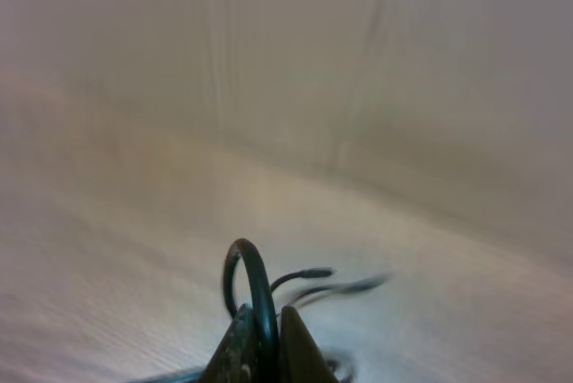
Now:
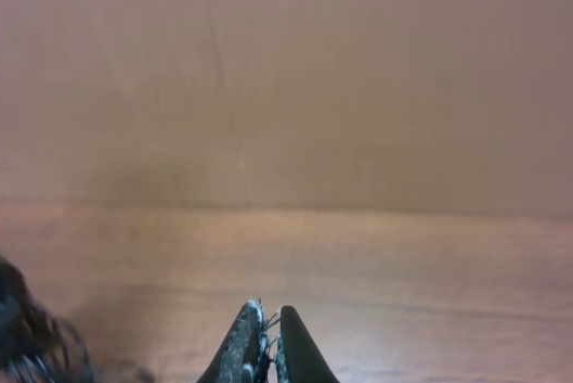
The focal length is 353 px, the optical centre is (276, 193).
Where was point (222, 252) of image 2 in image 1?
[278, 188]
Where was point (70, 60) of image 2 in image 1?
out of view
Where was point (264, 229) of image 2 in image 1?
[361, 175]
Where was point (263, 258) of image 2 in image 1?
[347, 227]
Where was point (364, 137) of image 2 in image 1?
out of view
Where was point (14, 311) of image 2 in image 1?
moved
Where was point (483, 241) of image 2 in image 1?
out of view
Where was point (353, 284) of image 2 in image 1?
[502, 344]
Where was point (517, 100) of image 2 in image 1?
out of view
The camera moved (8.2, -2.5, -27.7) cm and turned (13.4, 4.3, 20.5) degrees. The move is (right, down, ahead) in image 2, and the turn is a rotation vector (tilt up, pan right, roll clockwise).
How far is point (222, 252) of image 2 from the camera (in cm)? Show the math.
Match in image 1: (278, 188)
Lens distortion: small
Corrected for the turn = (278, 188) rotated by (-13.4, -4.3, -20.5) degrees = (265, 275)
Shift in x = 265 - 222 = 43 px
Pixels from centre = 265 - 276 = -11 px
Depth = (focal length * move right - pixels from centre * move ahead) / shift = (353 * 8.2 - (-11) * (-27.7)) / 43 = (2894.6 - 304.7) / 43 = 2589.9 / 43 = 60.2 cm
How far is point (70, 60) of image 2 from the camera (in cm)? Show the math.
Match in image 1: out of view, so can't triangulate
Depth by eye: about 45.8 cm
